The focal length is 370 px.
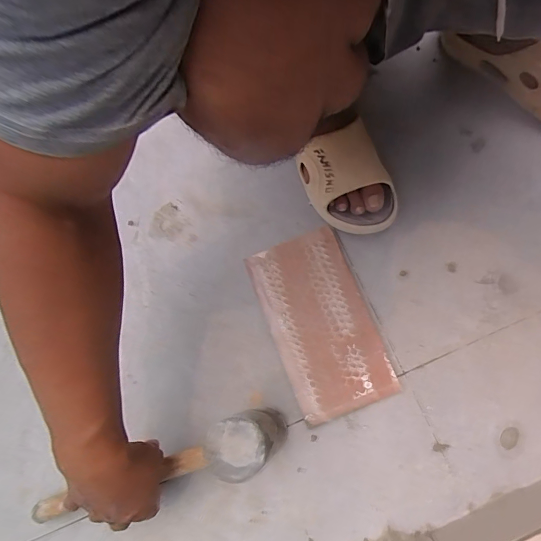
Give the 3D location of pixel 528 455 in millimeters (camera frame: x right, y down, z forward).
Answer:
(325, 233, 402)

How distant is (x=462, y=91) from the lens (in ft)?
1.86

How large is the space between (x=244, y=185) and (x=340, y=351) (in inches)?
11.05

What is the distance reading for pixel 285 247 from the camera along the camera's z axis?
1.766ft

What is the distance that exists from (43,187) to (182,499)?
38.3 cm

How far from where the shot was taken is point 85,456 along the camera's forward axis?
1.017 ft

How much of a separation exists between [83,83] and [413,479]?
0.49 meters

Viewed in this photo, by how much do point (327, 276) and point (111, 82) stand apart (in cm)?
36.9

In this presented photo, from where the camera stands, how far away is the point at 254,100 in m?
0.20

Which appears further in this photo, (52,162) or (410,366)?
(410,366)

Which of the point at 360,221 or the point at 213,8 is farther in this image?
the point at 360,221

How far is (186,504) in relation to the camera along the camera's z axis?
44.5 centimetres

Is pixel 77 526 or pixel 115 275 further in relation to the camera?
pixel 77 526

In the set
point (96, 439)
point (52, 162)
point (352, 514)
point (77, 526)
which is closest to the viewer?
point (52, 162)

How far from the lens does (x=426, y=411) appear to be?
1.455 feet

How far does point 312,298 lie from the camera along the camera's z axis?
0.50m

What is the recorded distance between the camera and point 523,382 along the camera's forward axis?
1.433 feet

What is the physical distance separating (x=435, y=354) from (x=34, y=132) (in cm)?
45.4

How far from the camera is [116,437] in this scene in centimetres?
32.4

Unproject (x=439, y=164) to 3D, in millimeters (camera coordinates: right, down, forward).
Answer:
(254, -153, 551)

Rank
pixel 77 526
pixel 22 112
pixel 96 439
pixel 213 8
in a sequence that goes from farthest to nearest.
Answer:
pixel 77 526 > pixel 96 439 > pixel 22 112 > pixel 213 8

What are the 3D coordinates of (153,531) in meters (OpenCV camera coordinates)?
(-0.141, 0.323, 0.441)

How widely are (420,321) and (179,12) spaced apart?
426 mm
